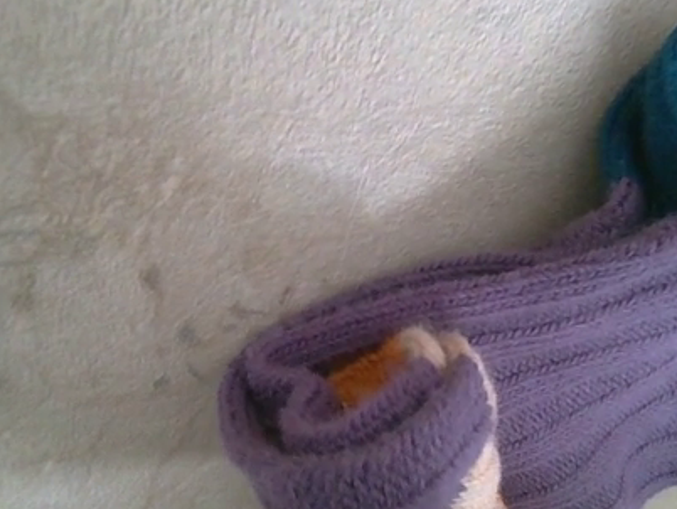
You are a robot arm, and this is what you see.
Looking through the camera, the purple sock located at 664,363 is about 10.4 cm away.
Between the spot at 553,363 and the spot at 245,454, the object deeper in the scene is the spot at 553,363.
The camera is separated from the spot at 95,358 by 8.8 cm.
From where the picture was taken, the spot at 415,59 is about 8.6 cm away.
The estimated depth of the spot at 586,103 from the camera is 9.7 cm.
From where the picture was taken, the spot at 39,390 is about 8.7 cm away.
